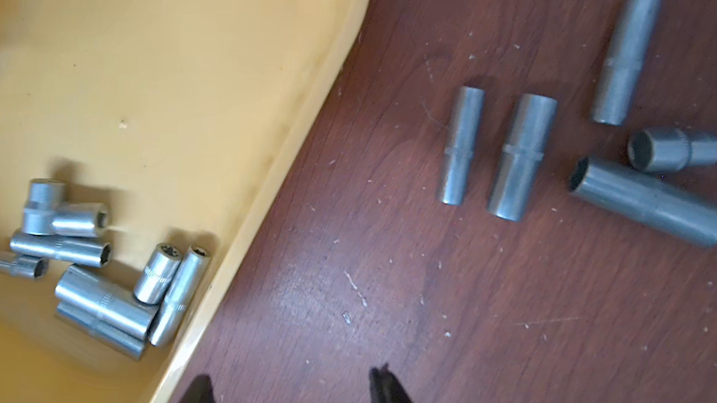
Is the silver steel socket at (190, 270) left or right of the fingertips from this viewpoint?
left
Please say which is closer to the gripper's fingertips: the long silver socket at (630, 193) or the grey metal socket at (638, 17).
long silver socket
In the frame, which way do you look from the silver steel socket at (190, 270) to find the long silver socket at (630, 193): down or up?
up
